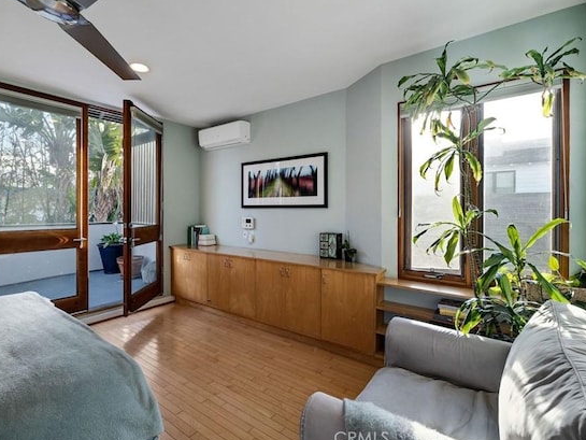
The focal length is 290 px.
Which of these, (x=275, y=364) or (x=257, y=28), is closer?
(x=257, y=28)

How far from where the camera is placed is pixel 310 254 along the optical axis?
3386 mm

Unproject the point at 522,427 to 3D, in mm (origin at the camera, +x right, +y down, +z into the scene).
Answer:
(618, 563, 832)

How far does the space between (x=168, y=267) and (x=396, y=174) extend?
10.7 feet

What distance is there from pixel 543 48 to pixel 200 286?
12.6 feet

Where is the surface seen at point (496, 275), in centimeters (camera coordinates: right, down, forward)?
(107, 30, 161)

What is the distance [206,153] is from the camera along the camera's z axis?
4378 millimetres

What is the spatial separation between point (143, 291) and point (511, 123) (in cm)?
379

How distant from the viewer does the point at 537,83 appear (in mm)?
1835

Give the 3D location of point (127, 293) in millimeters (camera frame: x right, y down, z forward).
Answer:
(-1693, 745, 2924)

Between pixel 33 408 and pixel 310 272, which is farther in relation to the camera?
pixel 310 272

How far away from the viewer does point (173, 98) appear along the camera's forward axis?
3.23 meters

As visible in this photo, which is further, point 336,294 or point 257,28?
point 336,294

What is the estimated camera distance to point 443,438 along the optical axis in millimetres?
936

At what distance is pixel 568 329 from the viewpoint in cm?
112

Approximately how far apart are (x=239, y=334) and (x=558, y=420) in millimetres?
2787

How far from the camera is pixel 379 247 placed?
270 centimetres

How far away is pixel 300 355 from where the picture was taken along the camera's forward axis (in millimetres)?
2689

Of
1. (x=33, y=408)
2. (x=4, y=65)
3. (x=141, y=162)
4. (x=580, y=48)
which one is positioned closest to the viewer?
(x=33, y=408)

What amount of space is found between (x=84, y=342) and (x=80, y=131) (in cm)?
285

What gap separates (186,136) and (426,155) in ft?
10.8

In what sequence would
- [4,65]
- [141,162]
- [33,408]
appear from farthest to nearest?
1. [141,162]
2. [4,65]
3. [33,408]

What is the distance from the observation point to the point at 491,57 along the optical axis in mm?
2160
